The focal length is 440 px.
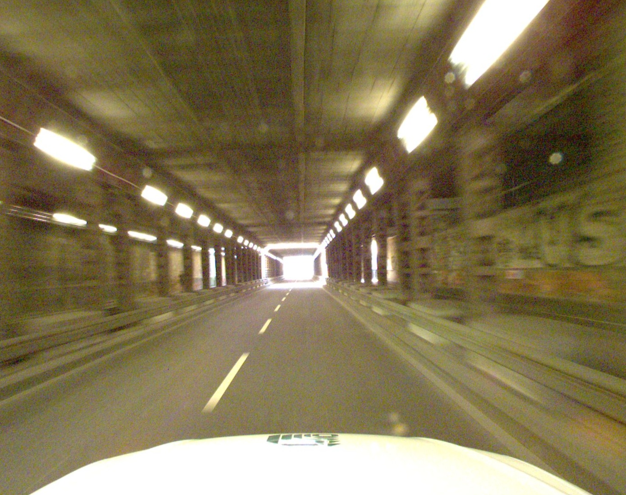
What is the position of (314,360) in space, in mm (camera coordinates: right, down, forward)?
(10, 1898, 7357)

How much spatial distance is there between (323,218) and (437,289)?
8041 mm

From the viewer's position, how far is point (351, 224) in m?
23.8

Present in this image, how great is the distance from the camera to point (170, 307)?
14.2 m

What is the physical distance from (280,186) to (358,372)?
37.2 ft

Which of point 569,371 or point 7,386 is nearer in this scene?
point 569,371

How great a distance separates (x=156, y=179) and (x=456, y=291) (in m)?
14.6

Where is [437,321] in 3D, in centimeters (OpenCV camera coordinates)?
(204, 120, 727)

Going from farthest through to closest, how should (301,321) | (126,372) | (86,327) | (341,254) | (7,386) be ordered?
(341,254) → (301,321) → (86,327) → (126,372) → (7,386)

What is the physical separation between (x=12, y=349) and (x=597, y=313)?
1213cm

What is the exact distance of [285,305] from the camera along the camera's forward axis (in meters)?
19.2

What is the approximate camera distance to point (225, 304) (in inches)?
872

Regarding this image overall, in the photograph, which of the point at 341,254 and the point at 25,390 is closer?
the point at 25,390

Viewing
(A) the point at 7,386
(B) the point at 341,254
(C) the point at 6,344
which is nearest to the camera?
(A) the point at 7,386

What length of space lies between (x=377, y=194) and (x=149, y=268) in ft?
70.5

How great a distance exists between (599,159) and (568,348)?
1130 centimetres

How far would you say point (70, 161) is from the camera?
8.85 metres

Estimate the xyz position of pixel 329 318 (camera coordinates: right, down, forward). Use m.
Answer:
(0.51, 2.27, 13.98)

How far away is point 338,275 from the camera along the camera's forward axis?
34431mm

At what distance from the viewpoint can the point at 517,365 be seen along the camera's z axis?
460 cm

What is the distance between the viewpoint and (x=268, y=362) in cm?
727

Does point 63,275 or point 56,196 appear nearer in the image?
point 56,196

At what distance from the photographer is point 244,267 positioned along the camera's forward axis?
37.6m
